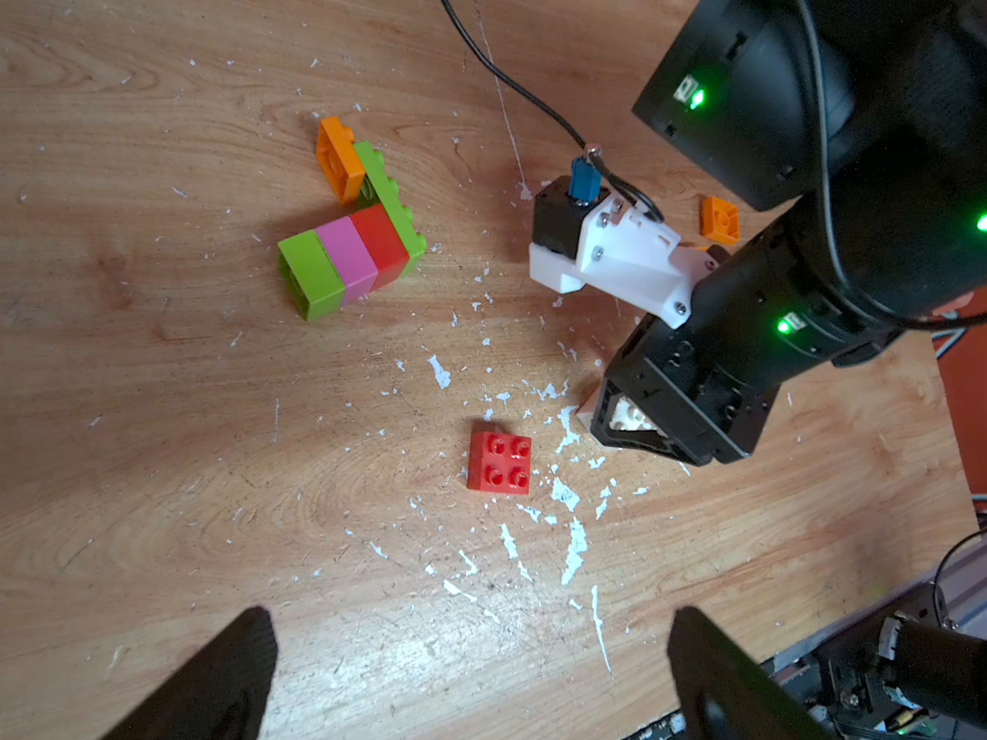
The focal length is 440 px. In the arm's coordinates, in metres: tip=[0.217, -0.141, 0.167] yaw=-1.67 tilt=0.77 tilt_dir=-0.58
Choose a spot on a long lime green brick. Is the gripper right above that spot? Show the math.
Long lime green brick: at (381, 189)
Going straight down, the gripper lands at: (351, 537)
Error right in the image ~ 0.002 m
Error up in the image ~ 0.171 m
Image right, in the arm's axes = (cos(yaw), sin(yaw)) = (cos(-1.67), sin(-1.67)) = (-0.099, -0.995)
Image up, in the arm's axes = (-sin(yaw), cos(yaw)) = (0.995, -0.099)
Move = error right * image right + error up * image up = 0.002 * (-0.099, -0.995) + 0.171 * (0.995, -0.099) = (0.170, -0.019) m
Target = tip + move = (0.217, -0.141) + (0.170, -0.019) = (0.387, -0.160) m
Distance to move = sqrt(0.170**2 + (-0.019)**2) = 0.171 m
Lined up (within 0.02 m)? 0.171 >= 0.02, so no
